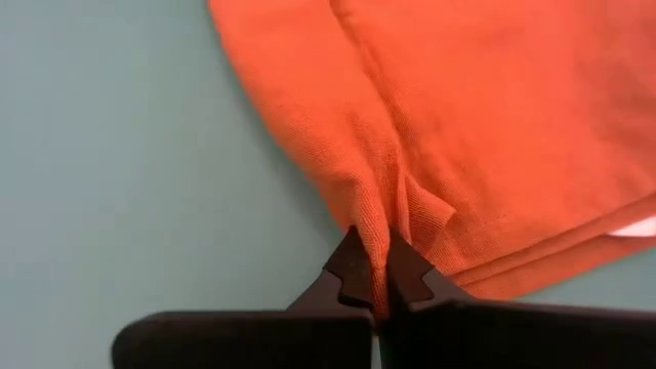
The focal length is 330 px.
pixel of the towel: <371, 209>
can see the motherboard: N
